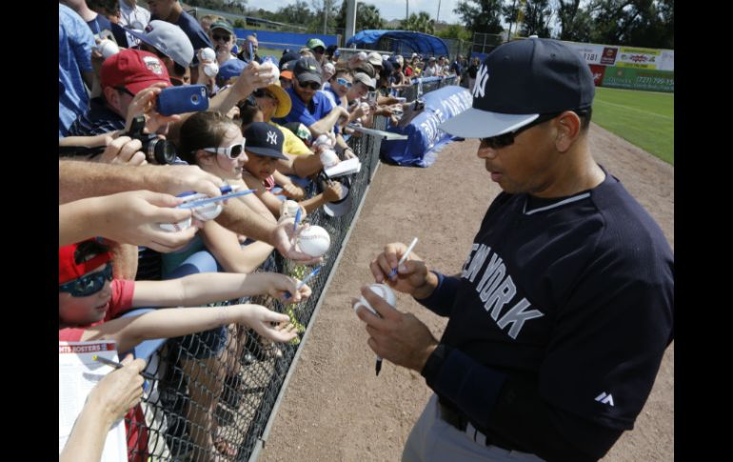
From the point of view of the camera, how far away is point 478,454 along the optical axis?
5.90 feet

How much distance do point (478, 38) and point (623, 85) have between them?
14916mm

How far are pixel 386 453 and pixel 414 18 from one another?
78480 millimetres

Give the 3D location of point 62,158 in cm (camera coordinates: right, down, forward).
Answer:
(-141, -33, 211)

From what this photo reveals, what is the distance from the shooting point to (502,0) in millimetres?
60562

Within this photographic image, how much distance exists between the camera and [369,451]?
3.23 meters

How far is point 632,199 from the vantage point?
1601 millimetres

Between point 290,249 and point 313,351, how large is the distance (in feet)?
6.77

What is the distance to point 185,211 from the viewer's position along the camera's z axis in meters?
1.45

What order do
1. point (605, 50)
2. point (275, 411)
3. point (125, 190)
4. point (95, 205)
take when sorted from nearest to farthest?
point (95, 205)
point (125, 190)
point (275, 411)
point (605, 50)

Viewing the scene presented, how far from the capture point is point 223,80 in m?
5.39

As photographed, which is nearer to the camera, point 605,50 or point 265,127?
point 265,127

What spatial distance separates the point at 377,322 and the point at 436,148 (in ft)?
33.8

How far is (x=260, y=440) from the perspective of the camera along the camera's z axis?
3102 millimetres

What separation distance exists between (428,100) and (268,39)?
31097 millimetres

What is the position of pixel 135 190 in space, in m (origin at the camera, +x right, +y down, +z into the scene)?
(-0.82, -0.14, 1.62)

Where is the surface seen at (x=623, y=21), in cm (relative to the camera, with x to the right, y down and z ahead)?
(3175, -2592, 5641)

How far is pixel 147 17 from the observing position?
7.02 metres

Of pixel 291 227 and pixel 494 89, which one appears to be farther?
pixel 291 227

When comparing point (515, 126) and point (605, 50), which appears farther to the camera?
point (605, 50)

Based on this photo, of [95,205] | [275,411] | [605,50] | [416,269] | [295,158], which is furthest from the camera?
[605,50]

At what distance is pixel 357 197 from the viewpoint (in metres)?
6.95

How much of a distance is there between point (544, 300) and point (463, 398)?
0.44 m
